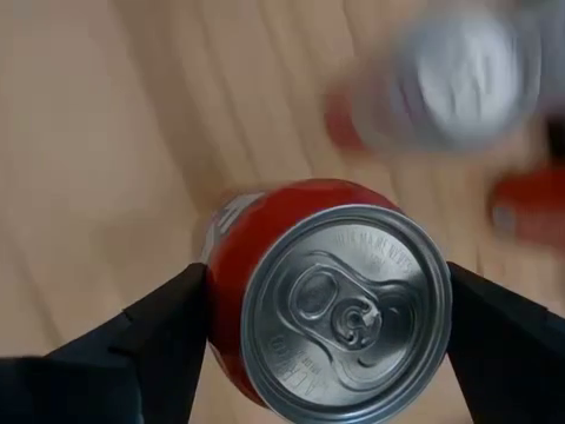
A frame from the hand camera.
Depth to pixel (159, 131), please.

25.2 centimetres

Compare the depth of pixel (123, 404) and pixel (135, 104); which is closer to the camera?

pixel (123, 404)

How far off is pixel (67, 251) from pixel (159, 131)?

10.0 centimetres

I need to know which of pixel (150, 350) and pixel (67, 251) is farther from the camera.

pixel (67, 251)

Looking at this photo, would you say pixel (307, 319) is nearer to the camera than pixel (179, 227)? True or false?

true

